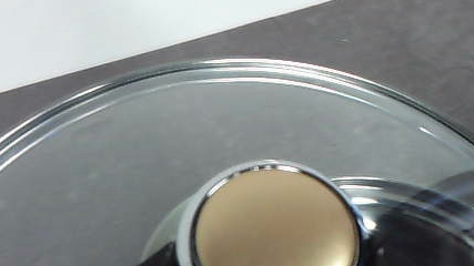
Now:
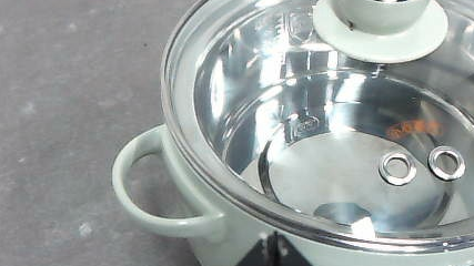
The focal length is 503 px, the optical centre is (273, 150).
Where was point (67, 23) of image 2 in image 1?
[67, 189]
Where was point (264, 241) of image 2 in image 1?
on the gripper
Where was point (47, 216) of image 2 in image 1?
out of view
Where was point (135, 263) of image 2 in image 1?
out of view
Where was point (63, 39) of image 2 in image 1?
[64, 209]
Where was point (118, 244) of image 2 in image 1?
out of view
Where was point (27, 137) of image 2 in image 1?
out of view
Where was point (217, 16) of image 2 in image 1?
hidden
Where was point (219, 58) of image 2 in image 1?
out of view
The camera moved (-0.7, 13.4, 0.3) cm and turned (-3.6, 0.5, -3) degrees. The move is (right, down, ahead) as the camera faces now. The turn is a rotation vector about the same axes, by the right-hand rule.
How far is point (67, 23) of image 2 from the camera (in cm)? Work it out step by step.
In image 1: (67, 189)
Lens distortion: small
With the camera's turn undone = (67, 189) rotated by (3.6, -0.5, 3) degrees = (61, 146)
Parallax in y = 146 - 23 = 123 px
Pixels from centre = 146 - 150 = -4 px
Depth = (focal length * move down - pixels from centre * move ahead) / parallax = (503 * 13.4 - (-4) * 0.3) / 123 = (6740.2 - (-1.2)) / 123 = 6741.4 / 123 = 54.8 cm
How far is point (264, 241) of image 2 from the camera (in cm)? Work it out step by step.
In image 1: it moves with the camera, so can't triangulate
Depth by eye ≈ 12.6 cm
